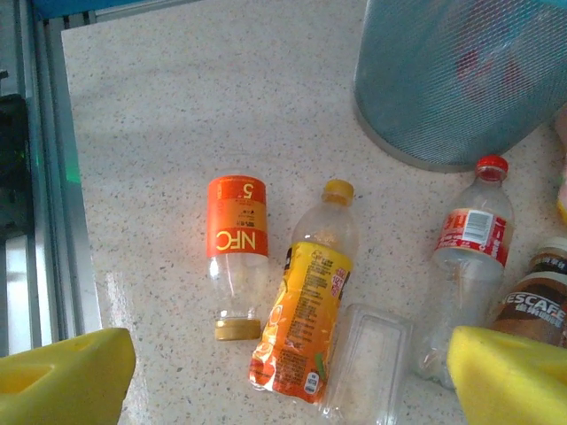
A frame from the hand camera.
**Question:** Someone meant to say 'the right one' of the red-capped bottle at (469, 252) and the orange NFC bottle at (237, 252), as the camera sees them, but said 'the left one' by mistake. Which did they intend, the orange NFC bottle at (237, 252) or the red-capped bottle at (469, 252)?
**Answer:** the red-capped bottle

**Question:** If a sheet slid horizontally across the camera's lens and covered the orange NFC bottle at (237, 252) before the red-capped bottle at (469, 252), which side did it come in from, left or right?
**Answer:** left

